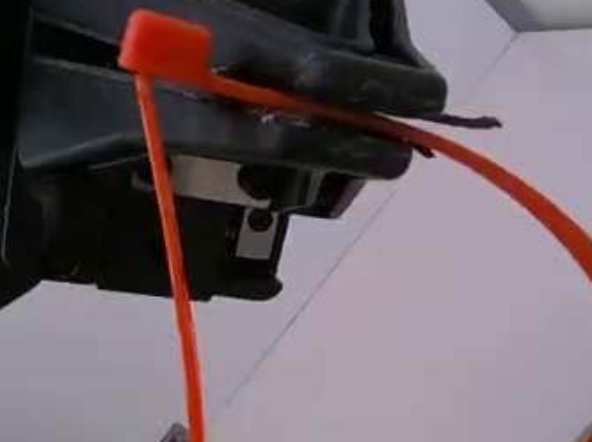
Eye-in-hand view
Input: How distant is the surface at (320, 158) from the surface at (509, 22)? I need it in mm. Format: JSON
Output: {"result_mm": 864}
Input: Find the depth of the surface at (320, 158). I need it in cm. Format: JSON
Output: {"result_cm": 7.4}
